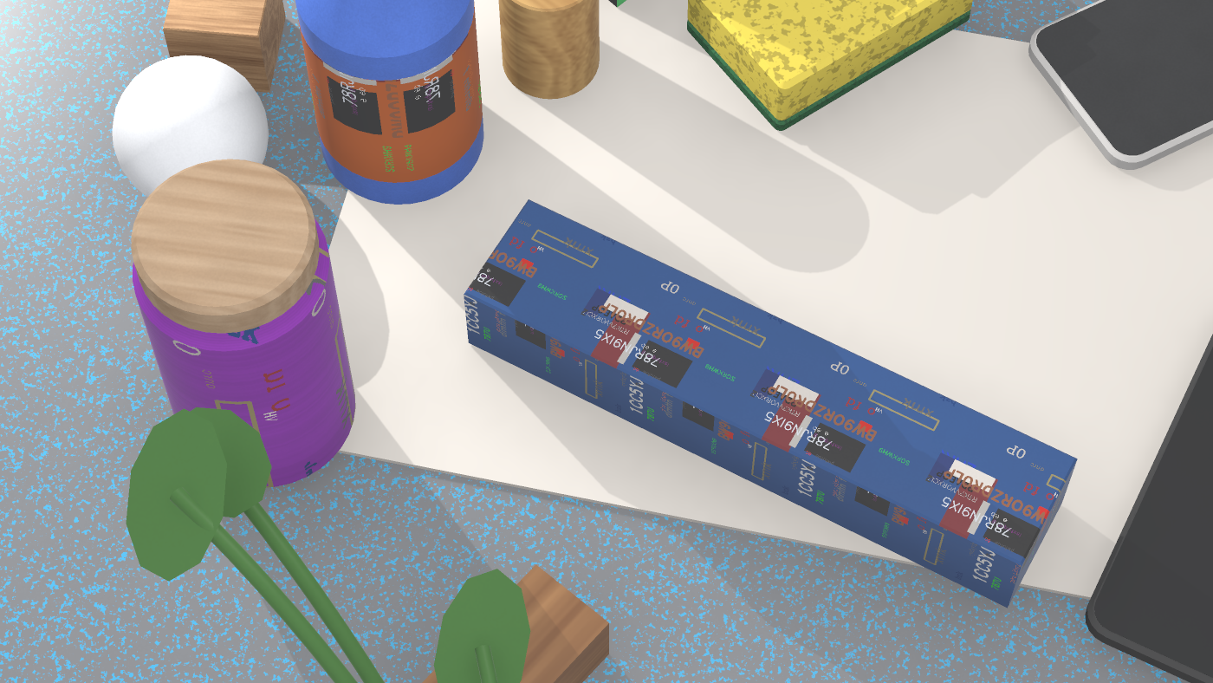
Please determine how far apart the ball at (186, 120) and the box at (768, 401) are. Use cm. No need to be exact. Leave out the unit.
Answer:
23
Report the depth value at the spot at (396, 137). Use cm. No need to be exact. Leave out the unit.
Answer:
91
Of the block at (229, 35) and the spot at (284, 547), is the latter farther from the camera? Answer yes or no.
Answer:
no
Based on this photo, what's the distance between the jar at (246, 308) and the block at (229, 35)? Use cm. No need to be exact. Leave out the unit.
Answer:
19
Tell me how far into the scene the box at (768, 401) sits, measured from the camera. Use cm. No need to be exact. Leave out the unit.
Answer:
87
Nearer to camera: the jar at (246, 308), or the ball at (186, 120)?
Answer:
jar
Say the depth of the spot at (13, 657). Use cm. No need to be exact. Leave out the unit.
Answer:
86
What's the depth to the spot at (557, 175)? Use cm. No need to be exact. Leave out the unit.
Answer:
95
